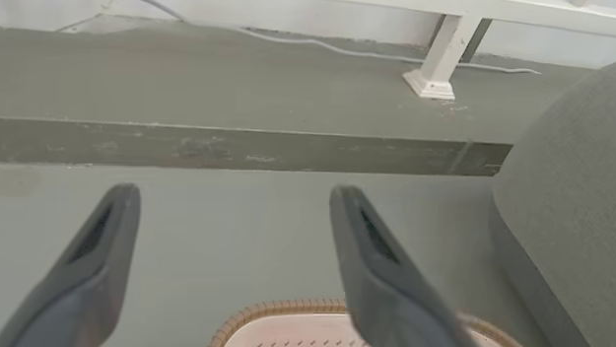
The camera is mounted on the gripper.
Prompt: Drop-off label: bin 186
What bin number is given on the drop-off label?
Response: Bin 186

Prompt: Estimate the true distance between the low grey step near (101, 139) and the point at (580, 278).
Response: 0.570 m.

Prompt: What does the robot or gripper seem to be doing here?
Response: Possibly reaching toward a basket

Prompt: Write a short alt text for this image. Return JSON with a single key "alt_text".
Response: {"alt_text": "Open gripper fingers above a woven-rimmed basket on a grey floor, beside a scuffed ledge and a large grey object"}

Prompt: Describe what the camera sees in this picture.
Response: Two grey gripper fingers reach in from the bottom over a grey floor, with part of a basket with a woven tan rim and a pale pink inside below them. Behind is a scuffed grey raised ledge with a white post standing on it and a pale cable running along the back. A large rounded grey object fills the right side.

